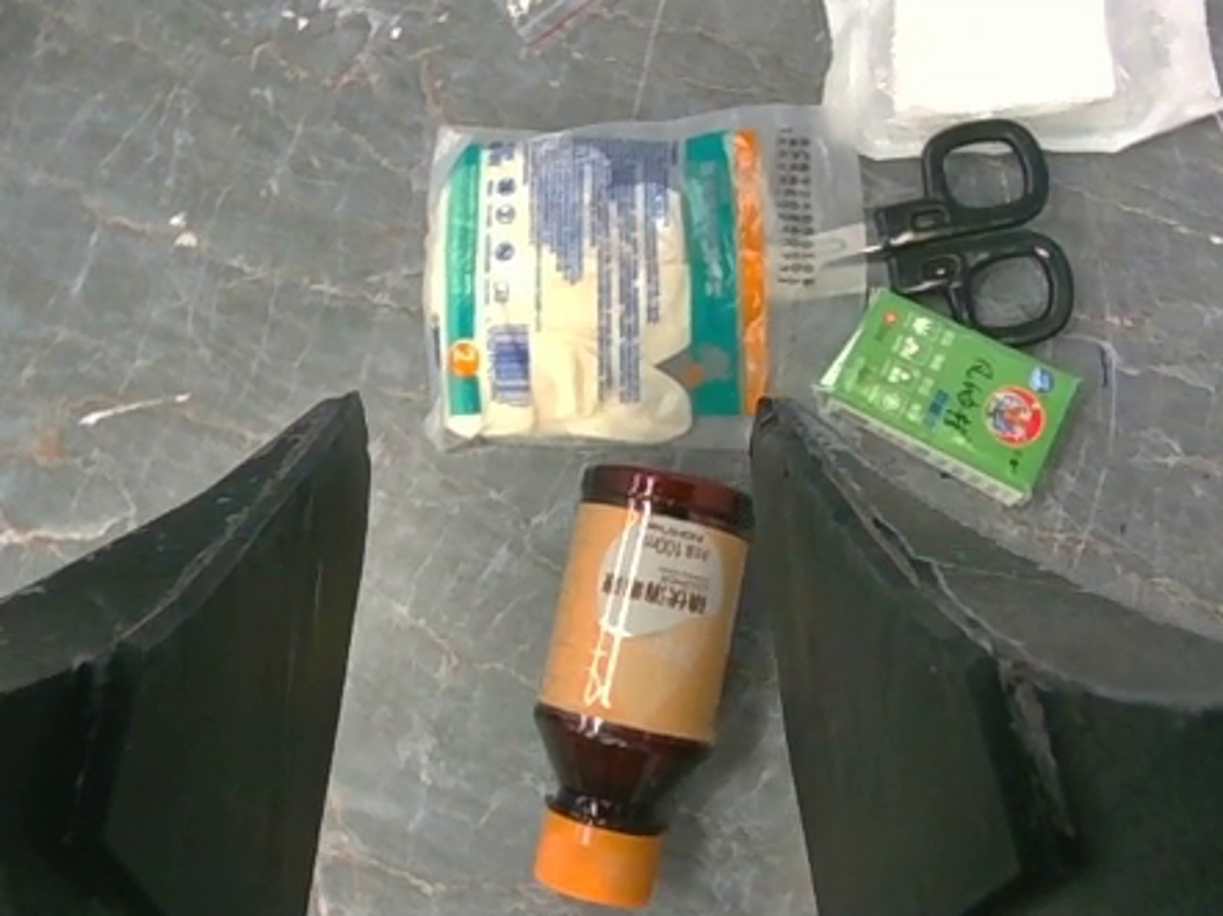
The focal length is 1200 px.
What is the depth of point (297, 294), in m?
0.357
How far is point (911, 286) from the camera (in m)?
0.332
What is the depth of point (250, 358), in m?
0.353
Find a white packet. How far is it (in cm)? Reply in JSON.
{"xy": [1157, 26], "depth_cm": 34.5}
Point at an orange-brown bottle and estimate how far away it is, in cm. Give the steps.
Pixel: (629, 704)
Edges: (549, 670), (717, 705)
Size in pixels = √((717 - 549)² + (705 - 670)²) = 172 px
True size ≈ 4.0 cm
Distance from the camera = focal length · true size / size in pixels = 1200 · 4.0 / 172 = 27.9 cm
